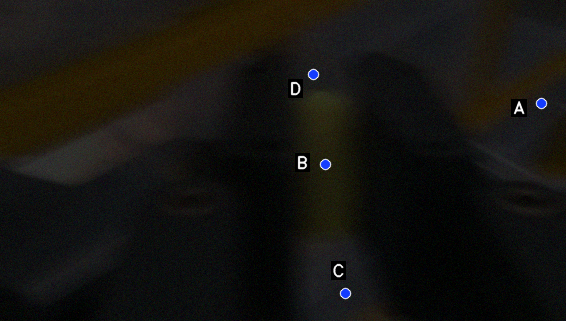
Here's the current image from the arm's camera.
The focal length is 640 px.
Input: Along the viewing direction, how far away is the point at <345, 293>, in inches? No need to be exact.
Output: 12
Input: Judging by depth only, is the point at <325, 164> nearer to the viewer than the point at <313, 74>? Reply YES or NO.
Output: YES
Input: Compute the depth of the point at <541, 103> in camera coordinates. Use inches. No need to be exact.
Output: 13
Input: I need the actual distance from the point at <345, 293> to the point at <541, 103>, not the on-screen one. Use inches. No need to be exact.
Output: 6
